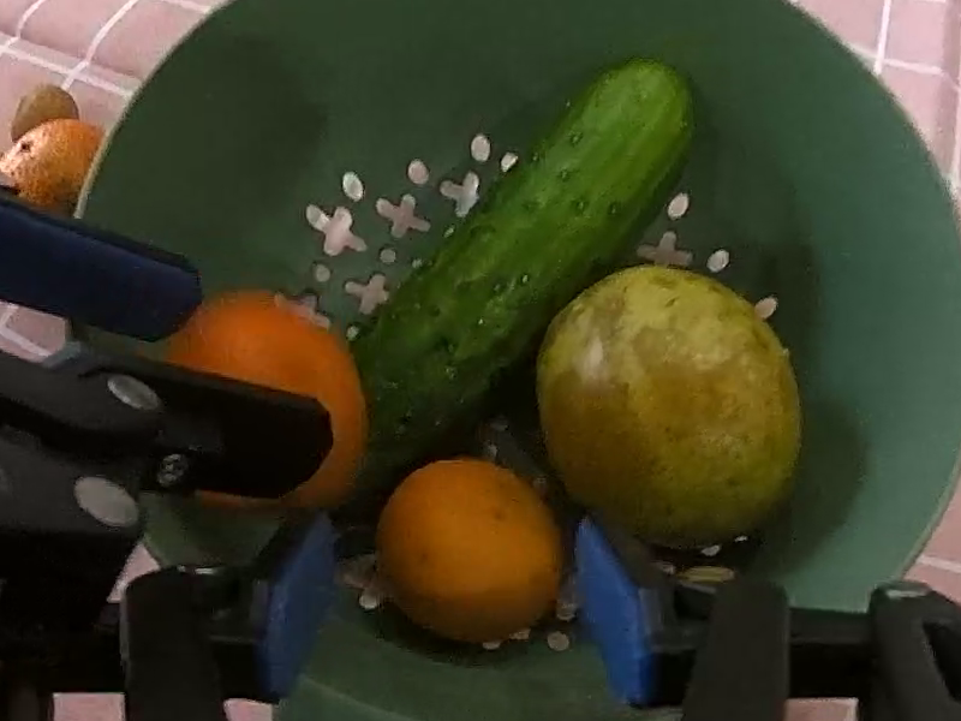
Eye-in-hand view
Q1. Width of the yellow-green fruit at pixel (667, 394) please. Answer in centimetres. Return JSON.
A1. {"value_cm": 5.9}

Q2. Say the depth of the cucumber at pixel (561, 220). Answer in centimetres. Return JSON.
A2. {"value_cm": 21.8}

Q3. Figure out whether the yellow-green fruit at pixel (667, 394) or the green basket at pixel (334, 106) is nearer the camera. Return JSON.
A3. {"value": "yellow-green fruit"}

